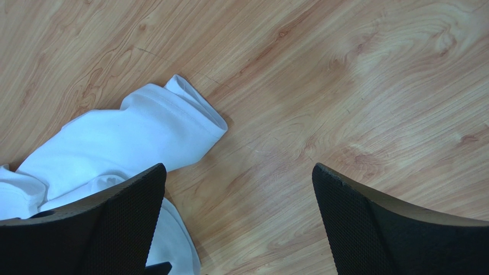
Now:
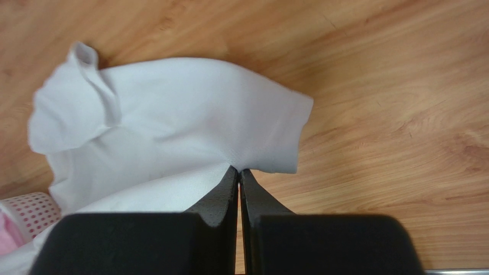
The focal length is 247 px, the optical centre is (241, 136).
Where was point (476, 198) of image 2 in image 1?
hidden
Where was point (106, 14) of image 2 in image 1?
[29, 115]
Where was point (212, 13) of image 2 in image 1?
[118, 94]
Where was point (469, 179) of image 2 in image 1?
[369, 184]
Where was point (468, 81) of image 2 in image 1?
[334, 103]
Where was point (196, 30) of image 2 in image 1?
hidden
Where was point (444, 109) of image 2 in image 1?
[327, 129]
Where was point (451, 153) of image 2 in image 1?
[347, 165]
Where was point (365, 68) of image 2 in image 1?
[254, 111]
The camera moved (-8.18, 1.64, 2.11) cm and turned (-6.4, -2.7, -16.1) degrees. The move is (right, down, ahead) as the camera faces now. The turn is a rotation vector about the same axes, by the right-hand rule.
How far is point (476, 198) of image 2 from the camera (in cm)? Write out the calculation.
In image 1: hidden, so can't triangulate
Depth ≈ 21.9 cm
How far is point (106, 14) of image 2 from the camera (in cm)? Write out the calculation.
In image 1: (29, 115)
Lens distortion: small
With the camera's turn undone = (29, 115) rotated by (6.4, 2.7, 16.1) degrees = (60, 32)
Parallax in x = 60 - 106 = -46 px
Pixels from centre = 60 - 241 = -181 px
Depth = (focal length · move right - pixels from centre · move ahead) / parallax = (247 · (-8.18) - (-181) · 2.11) / (-46) = (-2020.46 - (-381.91)) / (-46) = -1638.55 / (-46) = 35.6 cm
